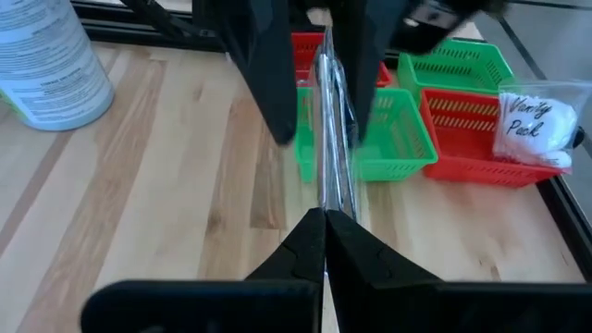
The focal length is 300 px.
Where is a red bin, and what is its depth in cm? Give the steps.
Position in the image: (481, 139)
Opposite edges: (487, 184), (496, 96)
Span in pixels = sqrt((496 - 487)**2 + (184 - 96)**2) = 88 px
Real span ~ 11.5 cm
Distance = focal length * real span / span in pixels = 300 * 11.5 / 88 = 39.2 cm
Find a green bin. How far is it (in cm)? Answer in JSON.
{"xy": [398, 129], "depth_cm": 38.2}
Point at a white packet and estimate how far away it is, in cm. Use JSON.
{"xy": [536, 125], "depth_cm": 33.2}
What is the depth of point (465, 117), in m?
0.404
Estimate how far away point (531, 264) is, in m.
0.321
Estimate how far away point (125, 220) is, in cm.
30.3
